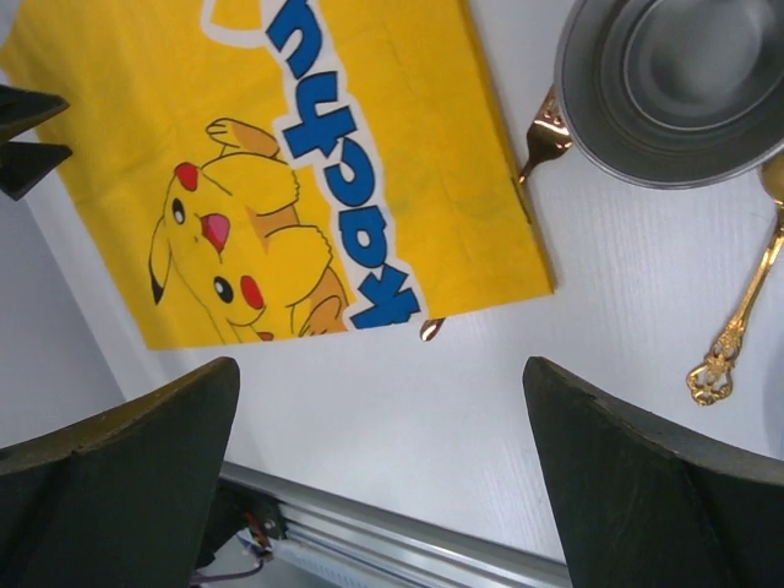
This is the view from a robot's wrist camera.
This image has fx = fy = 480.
Keeping the gold spoon near [708, 380] visible while masking the fork near [548, 137], from which side of the image should a card slide in: left or right? Answer: left
Which way should the camera turn, right or left, for the fork near [548, 137] to still be visible after whatever is at the centre of the current view has left the frame? Answer: right
